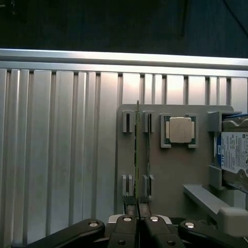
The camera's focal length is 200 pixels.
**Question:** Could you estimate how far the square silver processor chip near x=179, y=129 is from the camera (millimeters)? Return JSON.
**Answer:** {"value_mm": 344}

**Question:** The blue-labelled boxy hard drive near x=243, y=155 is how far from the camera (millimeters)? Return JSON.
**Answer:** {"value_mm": 267}

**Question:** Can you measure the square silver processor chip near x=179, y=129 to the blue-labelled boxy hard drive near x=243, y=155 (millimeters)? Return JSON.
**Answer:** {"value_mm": 105}

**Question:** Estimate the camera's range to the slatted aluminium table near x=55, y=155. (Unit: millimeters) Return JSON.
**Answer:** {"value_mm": 358}

